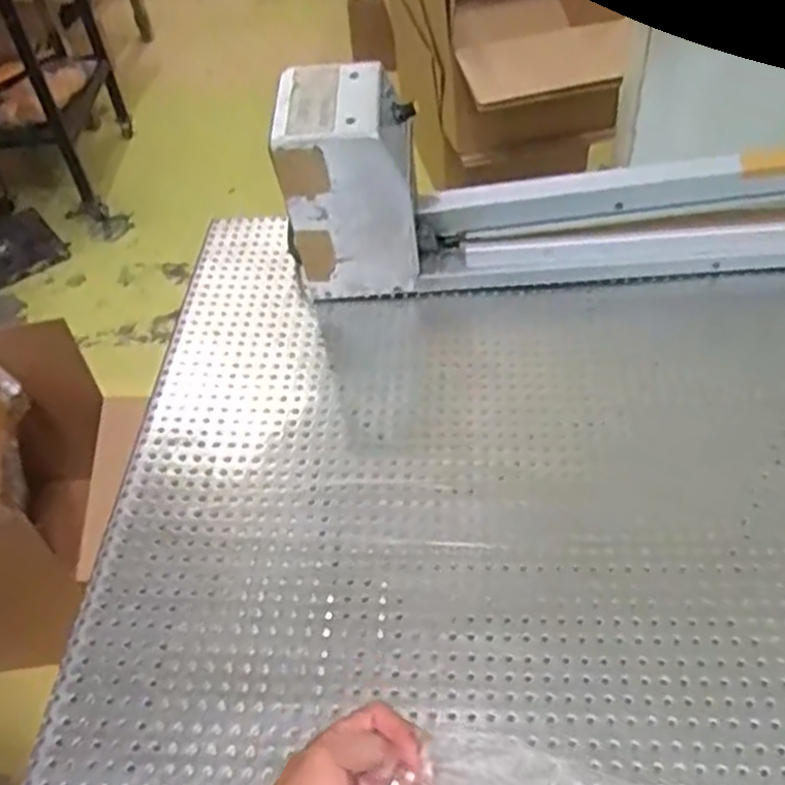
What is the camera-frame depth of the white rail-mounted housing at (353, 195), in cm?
76.9
